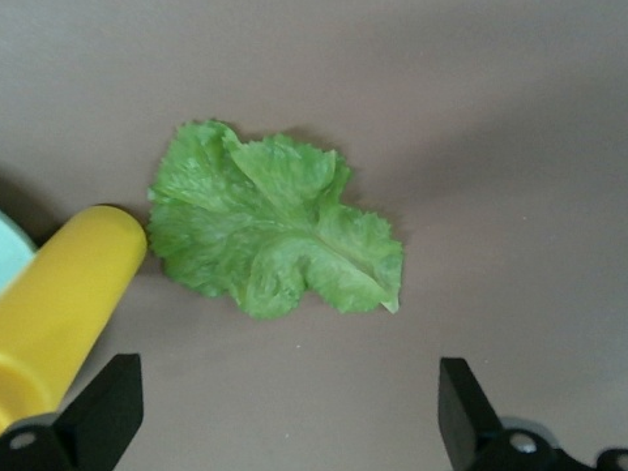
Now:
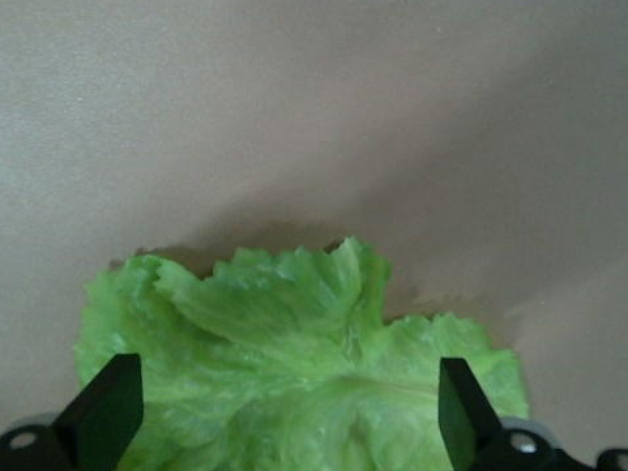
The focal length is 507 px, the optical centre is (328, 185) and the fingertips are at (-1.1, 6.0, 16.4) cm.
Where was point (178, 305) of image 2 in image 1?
[233, 153]
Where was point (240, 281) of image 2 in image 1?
[274, 149]
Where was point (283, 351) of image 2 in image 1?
[279, 200]
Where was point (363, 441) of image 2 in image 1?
[304, 267]
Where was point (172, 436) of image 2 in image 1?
[193, 233]
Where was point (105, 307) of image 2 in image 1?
[186, 143]
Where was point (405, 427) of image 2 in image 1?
[329, 267]
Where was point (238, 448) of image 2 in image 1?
[227, 254]
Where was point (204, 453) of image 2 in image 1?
[208, 249]
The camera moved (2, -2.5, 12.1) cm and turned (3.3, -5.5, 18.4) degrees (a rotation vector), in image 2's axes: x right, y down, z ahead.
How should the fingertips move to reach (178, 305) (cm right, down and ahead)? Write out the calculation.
Same point in image 1: (233, 153)
Lens distortion: small
Corrected for the turn = (233, 153) rotated by (-3.3, 5.5, -18.4) degrees = (281, 205)
Shift in x = 281 − 178 = 103 px
Pixels from centre = 281 − 328 = -47 px
Depth = (focal length × move right − pixels from centre × move ahead) / shift = (507 × 2 − (-47) × 12.1) / 103 = (1014 − (-568.7)) / 103 = 1582.7 / 103 = 15.4 cm
Right of the camera = (x − centre x) × depth / focal length = (178 − 328) × 15.4 / 507 = -4.6 cm
Down from the camera = (y − centre y) × depth / focal length = (305 − 185) × 15.4 / 507 = 3.6 cm
From the fingertips = (right, down, depth) − fingertips = (-4.6, 3.6, 15.4) − (-1.1, 6.0, 16.4) = (-3.5, -2.4, -1.0) cm
Between the fingers? no
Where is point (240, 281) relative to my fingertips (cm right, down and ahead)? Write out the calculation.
Same point in image 1: (274, 149)
Lens distortion: small
Corrected for the turn = (274, 149) rotated by (-3.3, 5.5, -18.4) degrees = (318, 189)
Shift in y = 189 − 281 = -92 px
Pixels from centre = 189 − 185 = 4 px
Depth = (focal length × move down − pixels from centre × move ahead) / shift = (507 × (-2.5) − 4 × 12.1) / (-92) = (-1267.5 − 48.4) / (-92) = -1315.9 / (-92) = 14.3 cm
Right of the camera = (x − centre x) × depth / focal length = (240 − 328) × 14.3 / 507 = -2.5 cm
Down from the camera = (y − centre y) × depth / focal length = (281 − 185) × 14.3 / 507 = 2.7 cm
From the fingertips = (right, down, depth) − fingertips = (-2.5, 2.7, 14.3) − (-1.1, 6.0, 16.4) = (-1.4, -3.3, -2.1) cm
Between the fingers? no
